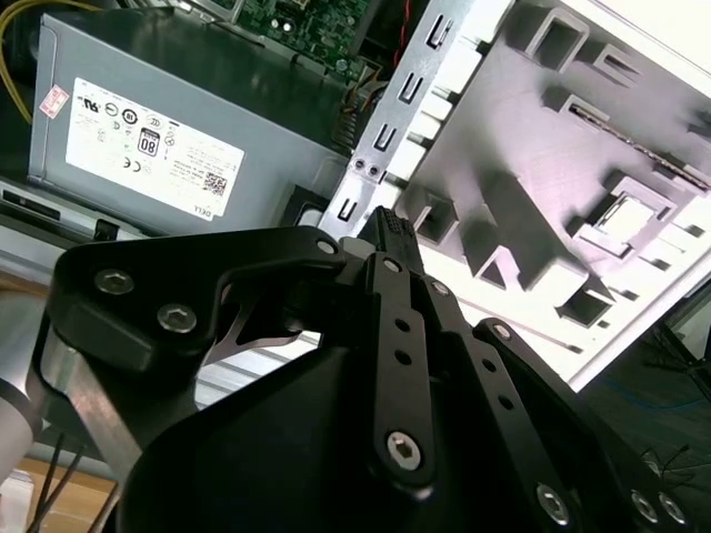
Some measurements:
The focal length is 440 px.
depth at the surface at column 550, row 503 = 64 millimetres
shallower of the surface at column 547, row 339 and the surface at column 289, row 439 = The surface at column 289, row 439
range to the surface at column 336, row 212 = 204 millimetres
